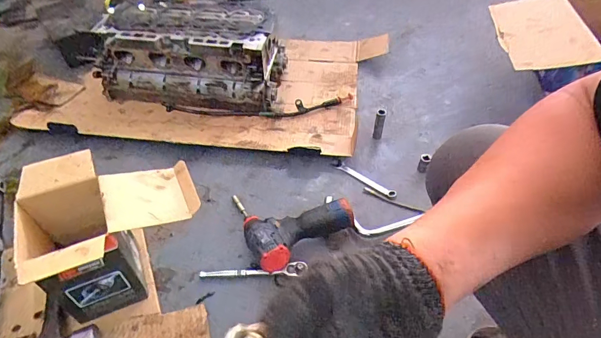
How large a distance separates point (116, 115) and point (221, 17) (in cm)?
37.5

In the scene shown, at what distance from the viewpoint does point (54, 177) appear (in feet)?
1.94

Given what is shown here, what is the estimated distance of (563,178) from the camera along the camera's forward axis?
0.29 m

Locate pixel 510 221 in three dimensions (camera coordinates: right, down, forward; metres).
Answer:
(0.152, 0.038, 0.278)

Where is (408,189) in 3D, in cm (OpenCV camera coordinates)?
(23.6, 4.4, 84.1)

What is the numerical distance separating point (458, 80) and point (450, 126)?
0.707 feet

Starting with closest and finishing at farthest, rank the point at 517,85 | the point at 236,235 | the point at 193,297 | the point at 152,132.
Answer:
the point at 193,297
the point at 236,235
the point at 152,132
the point at 517,85

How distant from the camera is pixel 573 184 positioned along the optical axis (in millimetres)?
292

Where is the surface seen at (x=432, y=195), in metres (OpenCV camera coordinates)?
(0.173, 0.035, 0.504)

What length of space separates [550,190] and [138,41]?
958 millimetres

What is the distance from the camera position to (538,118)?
12.60 inches

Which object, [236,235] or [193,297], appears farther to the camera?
[236,235]

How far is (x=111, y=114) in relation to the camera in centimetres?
101.5

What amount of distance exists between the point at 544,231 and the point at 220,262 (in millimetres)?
570

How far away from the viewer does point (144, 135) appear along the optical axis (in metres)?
0.92

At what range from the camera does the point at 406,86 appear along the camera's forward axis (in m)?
1.09

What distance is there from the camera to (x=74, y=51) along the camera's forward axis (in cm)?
102.7

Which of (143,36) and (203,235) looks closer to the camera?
(203,235)

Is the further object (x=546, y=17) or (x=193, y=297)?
(x=546, y=17)

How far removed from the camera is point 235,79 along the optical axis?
97.5cm

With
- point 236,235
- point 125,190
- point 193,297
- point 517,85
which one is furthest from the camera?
point 517,85

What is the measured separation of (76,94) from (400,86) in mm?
915

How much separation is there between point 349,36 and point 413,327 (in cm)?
160.4
